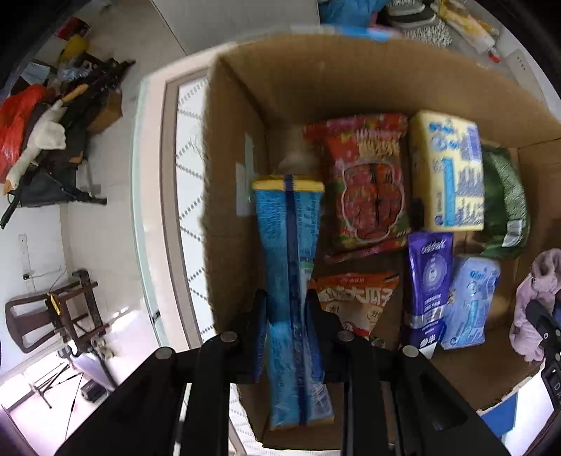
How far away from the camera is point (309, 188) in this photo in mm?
99

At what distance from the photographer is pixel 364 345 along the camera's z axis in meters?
0.068

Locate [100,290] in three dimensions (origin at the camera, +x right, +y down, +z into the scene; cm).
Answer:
(-136.0, 39.6, 114.6)

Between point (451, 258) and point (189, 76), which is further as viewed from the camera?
point (189, 76)

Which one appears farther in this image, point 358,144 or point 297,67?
point 358,144

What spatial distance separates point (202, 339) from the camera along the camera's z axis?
0.209 metres

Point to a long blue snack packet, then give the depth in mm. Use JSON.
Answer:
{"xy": [290, 281], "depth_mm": 104}

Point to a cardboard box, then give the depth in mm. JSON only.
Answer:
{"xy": [241, 115], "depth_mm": 106}

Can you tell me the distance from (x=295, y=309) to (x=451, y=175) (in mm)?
133

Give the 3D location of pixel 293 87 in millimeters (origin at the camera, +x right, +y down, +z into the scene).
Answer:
(7, -90, 106)

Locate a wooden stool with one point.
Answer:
(62,312)

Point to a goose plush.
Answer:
[42,140]

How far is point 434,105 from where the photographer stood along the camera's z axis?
10.8 cm

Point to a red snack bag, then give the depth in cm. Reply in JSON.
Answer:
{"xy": [368, 182], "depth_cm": 12.9}

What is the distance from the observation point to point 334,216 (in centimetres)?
14.0

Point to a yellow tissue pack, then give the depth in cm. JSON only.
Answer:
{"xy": [449, 168], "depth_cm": 10.8}

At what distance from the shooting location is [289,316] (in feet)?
0.342

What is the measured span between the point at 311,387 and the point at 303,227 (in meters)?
0.090

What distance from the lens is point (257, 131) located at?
0.136 metres

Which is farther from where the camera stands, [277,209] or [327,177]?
[327,177]

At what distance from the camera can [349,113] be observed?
0.135 metres

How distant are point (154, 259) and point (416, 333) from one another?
268 mm

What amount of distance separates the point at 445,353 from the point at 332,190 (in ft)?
0.693
